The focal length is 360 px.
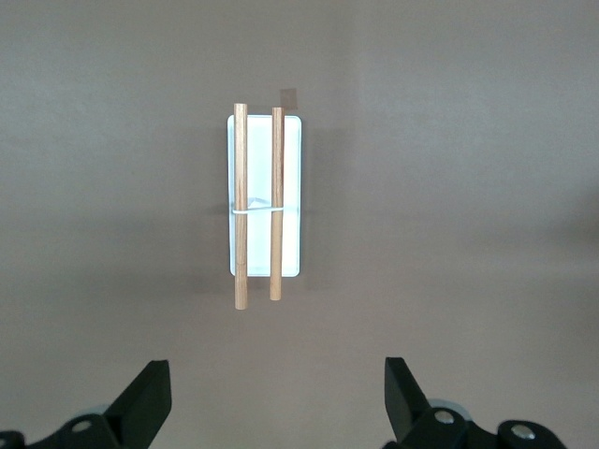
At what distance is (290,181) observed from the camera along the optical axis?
0.54m

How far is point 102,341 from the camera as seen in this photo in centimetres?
57.6

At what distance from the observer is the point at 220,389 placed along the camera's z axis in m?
0.60

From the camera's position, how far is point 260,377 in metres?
0.60

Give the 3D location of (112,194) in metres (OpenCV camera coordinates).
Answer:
(-0.281, -0.051, 0.536)

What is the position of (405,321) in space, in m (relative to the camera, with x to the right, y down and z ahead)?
(0.169, 0.151, 0.590)

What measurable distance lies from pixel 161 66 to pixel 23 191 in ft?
0.90

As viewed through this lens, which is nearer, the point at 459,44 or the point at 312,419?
the point at 459,44

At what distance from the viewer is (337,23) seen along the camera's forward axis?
1.663 feet

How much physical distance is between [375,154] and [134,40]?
1.238 feet

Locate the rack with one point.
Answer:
[263,201]

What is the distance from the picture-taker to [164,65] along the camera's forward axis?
1.664ft

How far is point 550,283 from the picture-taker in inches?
23.17

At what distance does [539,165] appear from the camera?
1.815 feet

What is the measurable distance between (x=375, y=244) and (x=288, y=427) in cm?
34.8

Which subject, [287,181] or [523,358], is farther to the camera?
[523,358]

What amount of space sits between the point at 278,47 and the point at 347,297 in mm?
388

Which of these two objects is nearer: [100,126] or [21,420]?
[100,126]
